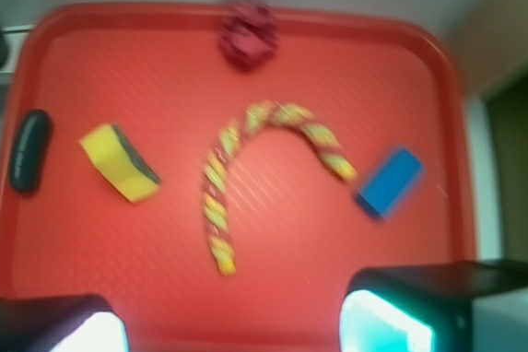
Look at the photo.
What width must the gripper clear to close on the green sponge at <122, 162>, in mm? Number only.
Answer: 30
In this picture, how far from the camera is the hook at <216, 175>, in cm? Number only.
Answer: 25.1
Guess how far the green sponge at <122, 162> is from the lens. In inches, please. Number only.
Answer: 8.4
